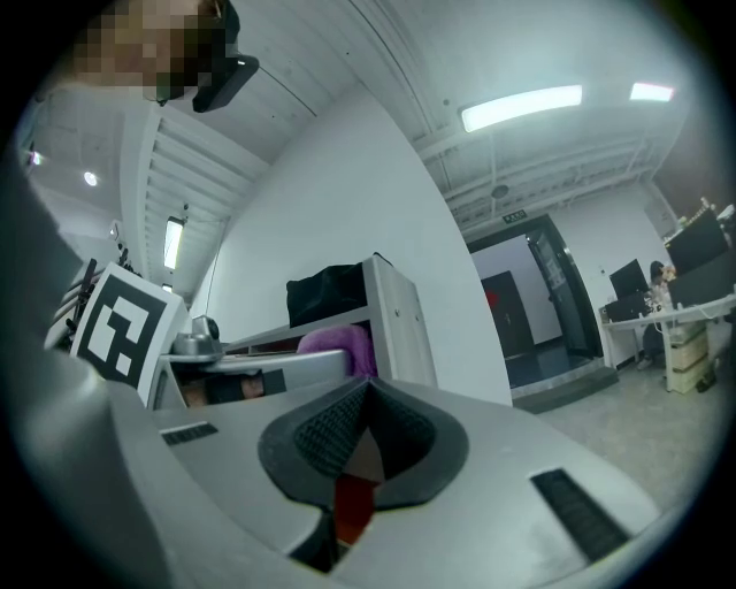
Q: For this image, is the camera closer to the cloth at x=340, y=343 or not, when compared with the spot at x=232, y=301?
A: Yes
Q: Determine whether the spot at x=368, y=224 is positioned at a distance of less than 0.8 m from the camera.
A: Yes
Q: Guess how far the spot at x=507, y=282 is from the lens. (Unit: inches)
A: 107.0 in
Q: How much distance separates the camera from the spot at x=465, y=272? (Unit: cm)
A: 23.1 cm
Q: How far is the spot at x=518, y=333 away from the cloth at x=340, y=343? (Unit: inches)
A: 143.0 in
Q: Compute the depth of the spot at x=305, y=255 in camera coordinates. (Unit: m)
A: 0.468 m
